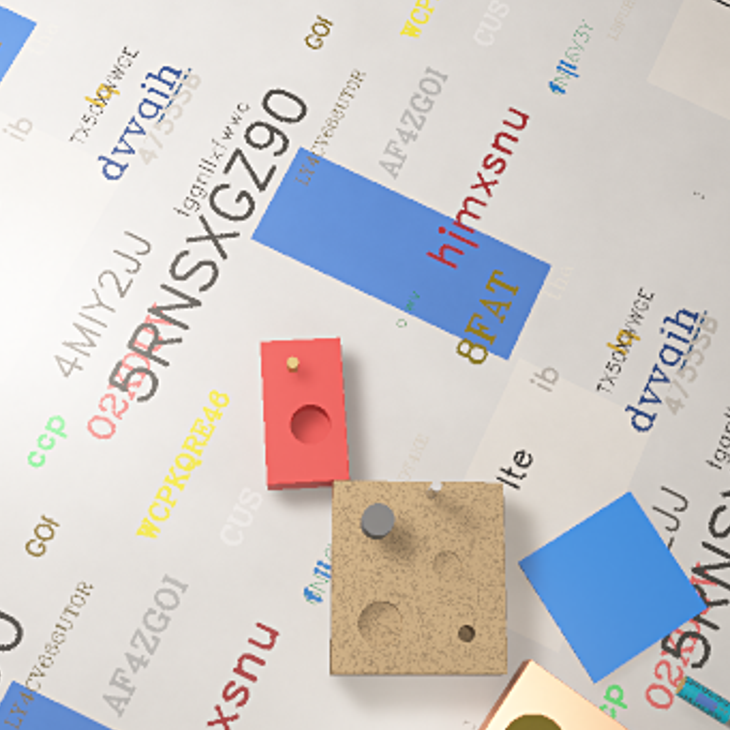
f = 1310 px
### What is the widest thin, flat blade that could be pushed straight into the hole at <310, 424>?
0.026 metres.

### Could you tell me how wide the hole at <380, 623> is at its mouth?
0.027 metres.

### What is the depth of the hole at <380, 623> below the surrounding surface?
0.006 metres.

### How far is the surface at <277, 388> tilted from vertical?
90 degrees.

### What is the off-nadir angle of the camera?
15 degrees.

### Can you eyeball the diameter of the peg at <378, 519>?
0.019 metres.

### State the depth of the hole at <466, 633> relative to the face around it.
0.019 metres.

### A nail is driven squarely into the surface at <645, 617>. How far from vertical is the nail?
0 degrees.

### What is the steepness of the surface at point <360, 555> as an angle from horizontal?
0 degrees.

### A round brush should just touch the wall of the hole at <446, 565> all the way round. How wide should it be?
0.018 metres.

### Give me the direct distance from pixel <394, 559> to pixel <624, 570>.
0.152 metres.

